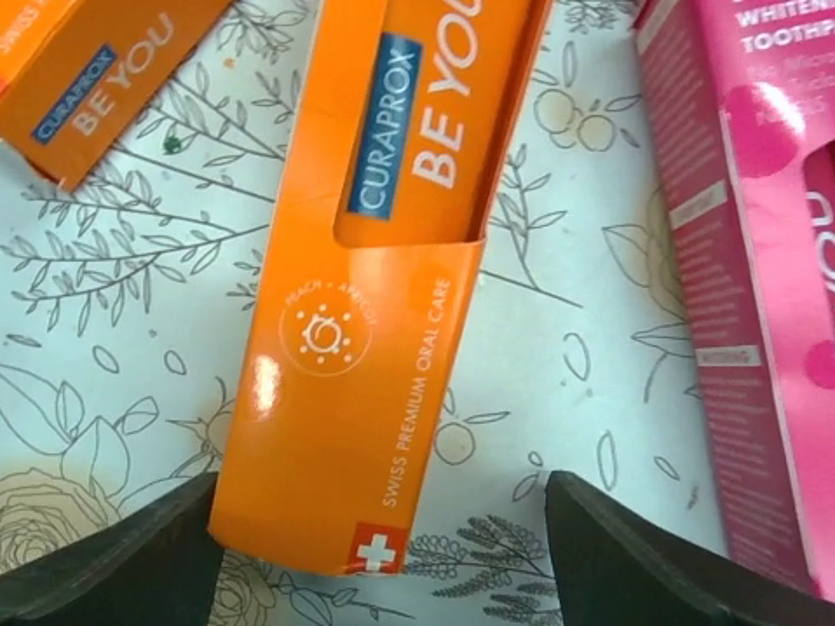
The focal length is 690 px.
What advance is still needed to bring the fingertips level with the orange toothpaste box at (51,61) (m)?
0.040 m

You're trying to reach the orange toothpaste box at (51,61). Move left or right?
Left

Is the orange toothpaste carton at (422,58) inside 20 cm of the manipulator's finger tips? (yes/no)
Yes

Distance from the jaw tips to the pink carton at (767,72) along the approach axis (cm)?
3.6 cm

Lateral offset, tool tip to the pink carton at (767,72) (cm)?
Right: 6.6 cm

